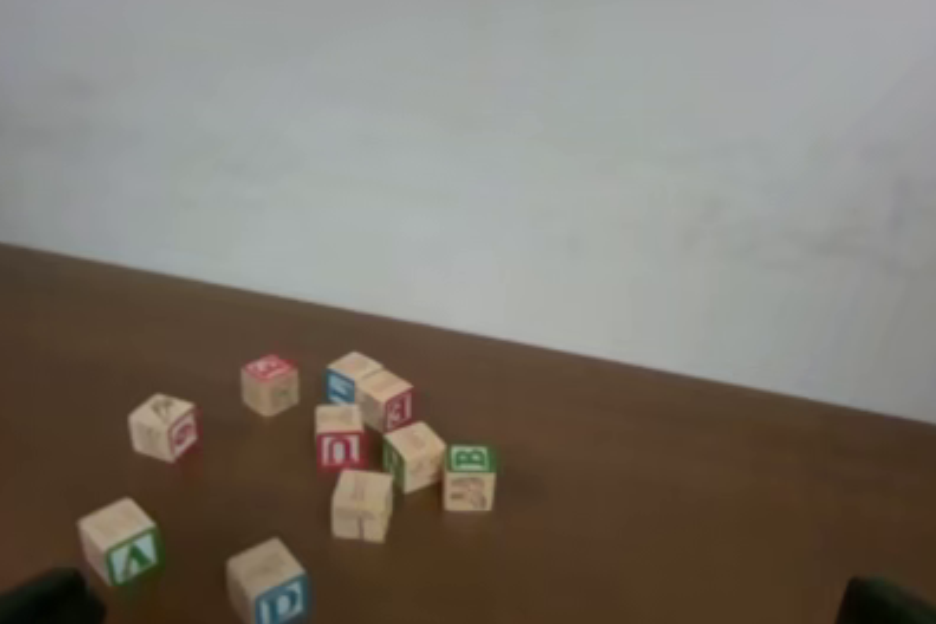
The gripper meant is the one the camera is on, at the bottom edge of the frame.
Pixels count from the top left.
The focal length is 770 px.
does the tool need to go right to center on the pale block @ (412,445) no
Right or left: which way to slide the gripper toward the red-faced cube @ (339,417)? Confirmed: left.
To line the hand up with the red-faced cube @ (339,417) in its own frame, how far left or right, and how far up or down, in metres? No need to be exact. It's 0.08 metres to the left and 0.20 metres down.
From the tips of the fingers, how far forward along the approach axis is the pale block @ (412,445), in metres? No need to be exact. About 0.34 metres along the axis.
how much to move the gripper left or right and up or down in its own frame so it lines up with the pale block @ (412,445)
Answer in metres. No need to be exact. The sideways and vertical offset from the gripper's axis to the pale block @ (412,445) is 0.03 metres to the left and 0.20 metres down.
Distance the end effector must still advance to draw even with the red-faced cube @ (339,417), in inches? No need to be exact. 15 inches in the pointing direction.
